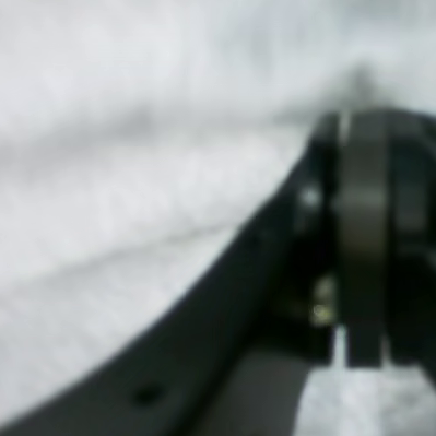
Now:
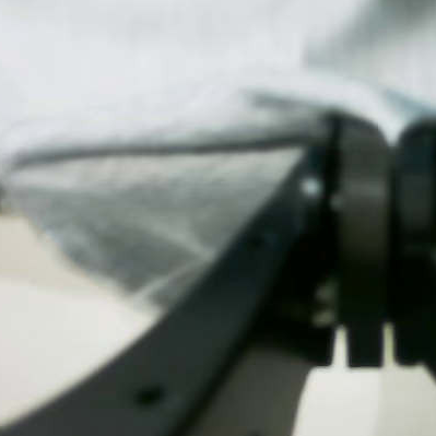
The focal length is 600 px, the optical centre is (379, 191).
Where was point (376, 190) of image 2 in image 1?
moved
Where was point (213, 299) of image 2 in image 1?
on the gripper
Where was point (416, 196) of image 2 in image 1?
on the gripper
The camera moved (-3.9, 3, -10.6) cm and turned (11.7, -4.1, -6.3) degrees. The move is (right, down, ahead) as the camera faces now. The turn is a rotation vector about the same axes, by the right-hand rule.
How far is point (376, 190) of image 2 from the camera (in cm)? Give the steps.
In image 1: it moved, so can't triangulate
Estimated depth: about 9.3 cm
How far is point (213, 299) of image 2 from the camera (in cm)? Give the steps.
In image 1: it moves with the camera, so can't triangulate
Estimated depth: about 7.4 cm
